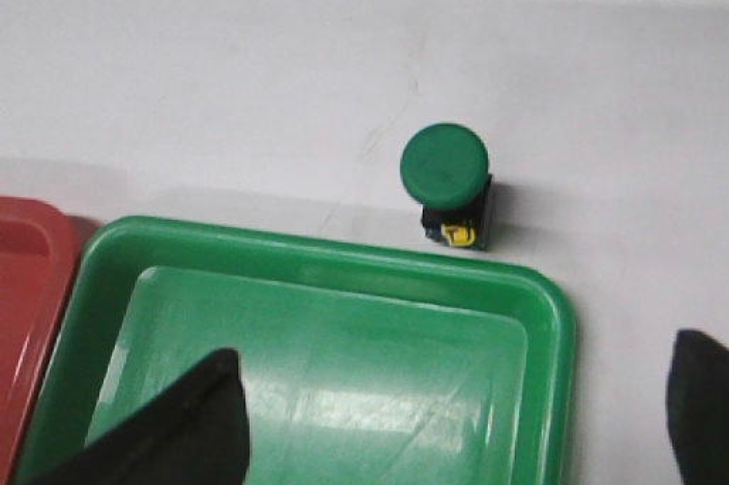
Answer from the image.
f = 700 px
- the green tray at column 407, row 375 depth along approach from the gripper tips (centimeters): 19.3
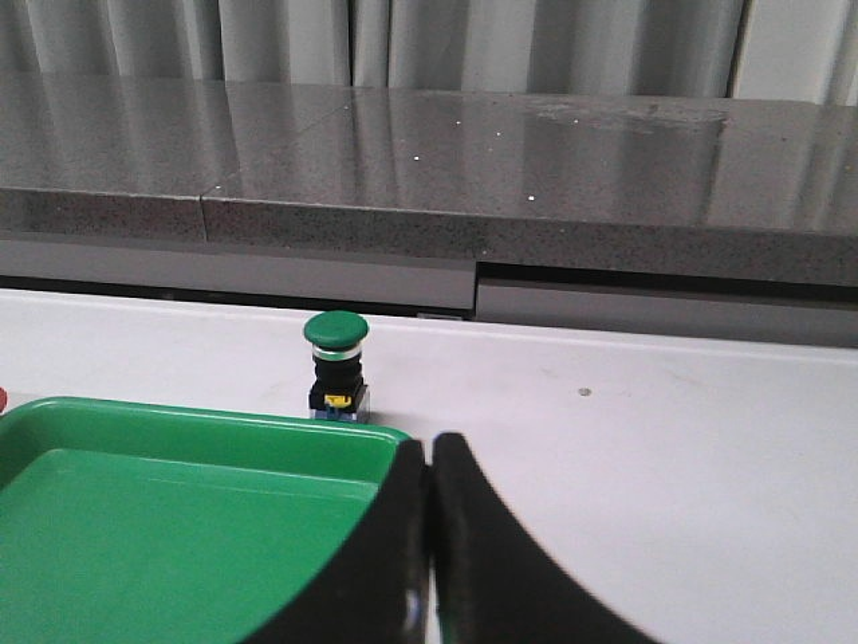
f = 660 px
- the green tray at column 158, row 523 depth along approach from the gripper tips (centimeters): 18.9
